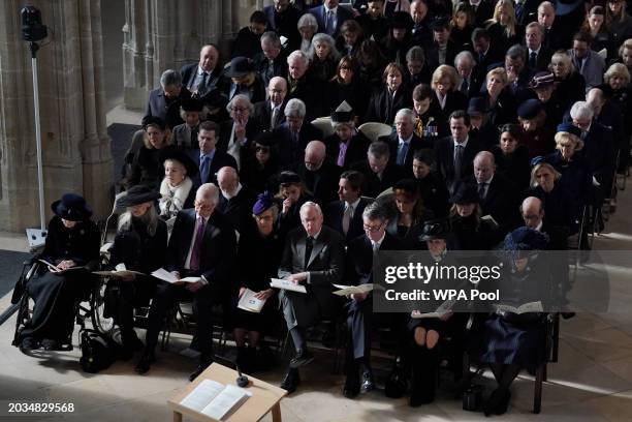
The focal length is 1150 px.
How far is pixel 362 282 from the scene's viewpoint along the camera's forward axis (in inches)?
348

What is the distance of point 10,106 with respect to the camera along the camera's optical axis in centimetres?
1114

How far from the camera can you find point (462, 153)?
10469 mm

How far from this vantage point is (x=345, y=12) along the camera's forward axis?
45.9ft

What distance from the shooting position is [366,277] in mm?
8836

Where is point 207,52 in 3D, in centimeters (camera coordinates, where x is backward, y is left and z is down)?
(-1256, 119, -174)

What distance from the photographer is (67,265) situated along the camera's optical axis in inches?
356

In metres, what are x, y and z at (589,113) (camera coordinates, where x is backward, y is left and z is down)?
(-10.84, -2.58, -0.92)

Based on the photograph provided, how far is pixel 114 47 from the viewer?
64.2ft

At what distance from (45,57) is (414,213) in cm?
421

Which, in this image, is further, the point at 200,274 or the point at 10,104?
the point at 10,104

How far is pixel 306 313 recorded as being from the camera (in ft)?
28.8

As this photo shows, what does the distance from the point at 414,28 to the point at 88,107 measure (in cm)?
415

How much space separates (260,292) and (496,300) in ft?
5.94

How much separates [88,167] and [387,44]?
3.79m

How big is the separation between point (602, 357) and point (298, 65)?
457 cm

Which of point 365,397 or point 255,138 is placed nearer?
point 365,397

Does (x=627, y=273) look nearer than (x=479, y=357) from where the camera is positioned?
No

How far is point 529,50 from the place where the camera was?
12797 millimetres

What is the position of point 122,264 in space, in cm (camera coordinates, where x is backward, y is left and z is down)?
(-905, 153, 42)

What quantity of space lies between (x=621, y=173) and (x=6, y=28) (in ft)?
22.7
